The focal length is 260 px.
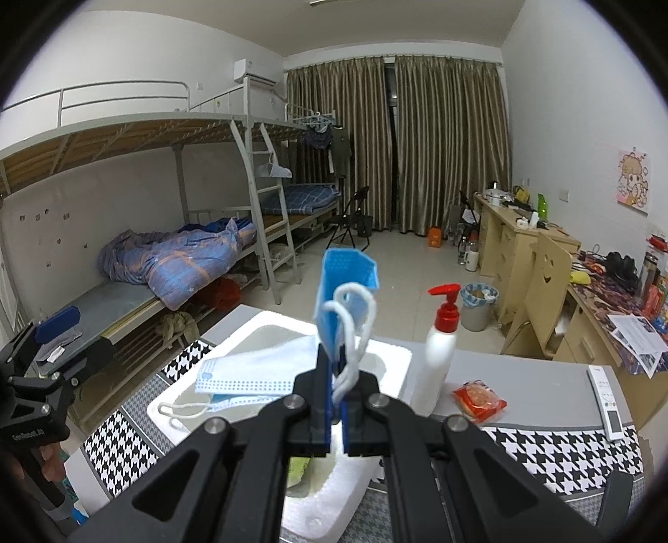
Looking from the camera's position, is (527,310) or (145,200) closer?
(527,310)

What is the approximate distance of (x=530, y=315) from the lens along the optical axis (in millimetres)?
985

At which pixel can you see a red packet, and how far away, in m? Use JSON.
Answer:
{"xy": [480, 401], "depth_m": 0.300}

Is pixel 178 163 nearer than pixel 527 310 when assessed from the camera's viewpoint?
No

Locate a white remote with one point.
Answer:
(606, 401)

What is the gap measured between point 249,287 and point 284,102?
3.181 meters

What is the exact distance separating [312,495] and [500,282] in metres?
1.997

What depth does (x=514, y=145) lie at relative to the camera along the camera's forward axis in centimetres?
238.4

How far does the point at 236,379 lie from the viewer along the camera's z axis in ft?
0.481

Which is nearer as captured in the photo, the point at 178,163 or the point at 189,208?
the point at 178,163

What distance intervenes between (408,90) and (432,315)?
121.05 inches

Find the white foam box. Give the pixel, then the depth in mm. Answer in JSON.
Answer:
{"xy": [200, 379], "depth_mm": 144}

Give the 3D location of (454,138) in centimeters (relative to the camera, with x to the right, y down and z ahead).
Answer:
(163.3, -200.8, 280.8)

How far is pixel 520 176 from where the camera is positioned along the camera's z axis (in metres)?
2.314

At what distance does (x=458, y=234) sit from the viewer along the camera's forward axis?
2.947m

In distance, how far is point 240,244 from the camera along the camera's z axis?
5.362 ft

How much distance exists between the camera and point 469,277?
2327mm

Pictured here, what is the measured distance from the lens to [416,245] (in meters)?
3.206

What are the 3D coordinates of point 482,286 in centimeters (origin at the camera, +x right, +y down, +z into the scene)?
(106.2, 1.4, 163.8)

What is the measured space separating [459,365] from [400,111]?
3.643m
